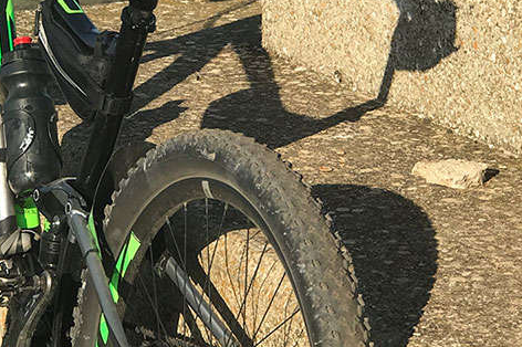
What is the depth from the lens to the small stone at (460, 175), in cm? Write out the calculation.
Edge pixels: (412, 167), (495, 175)
Physical size parallel to the image plane ≈ 22.7 cm
Size in pixels = √((495 - 412)² + (175 - 167)²) = 83 px
Focal length ≈ 1370 px
Depth = focal length · physical size / size in pixels = 1370 · 22.7 / 83 = 374.7 cm
